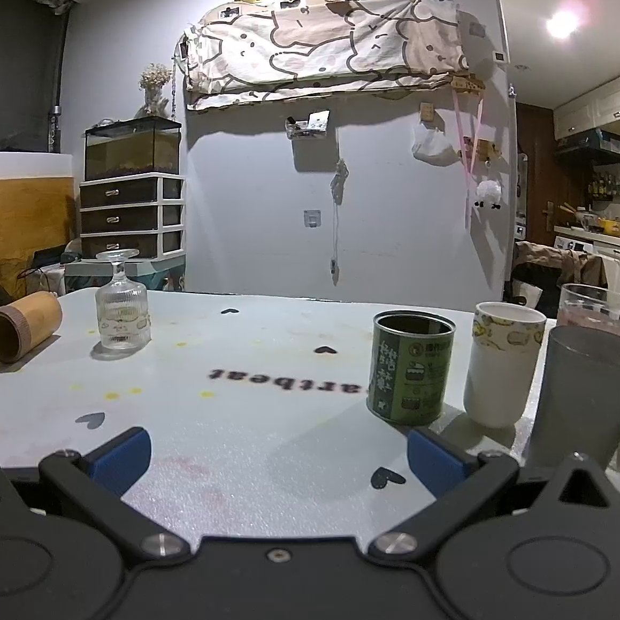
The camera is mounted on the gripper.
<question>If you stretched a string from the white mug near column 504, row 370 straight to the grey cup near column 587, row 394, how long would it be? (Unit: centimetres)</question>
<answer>10.5 cm</answer>
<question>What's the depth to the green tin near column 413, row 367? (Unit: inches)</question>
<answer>11.9 in</answer>
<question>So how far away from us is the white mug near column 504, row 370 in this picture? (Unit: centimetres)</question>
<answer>27.7 cm</answer>
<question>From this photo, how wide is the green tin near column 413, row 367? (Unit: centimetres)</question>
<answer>6.7 cm</answer>
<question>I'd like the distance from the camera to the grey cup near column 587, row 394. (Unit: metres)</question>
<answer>0.172 m</answer>
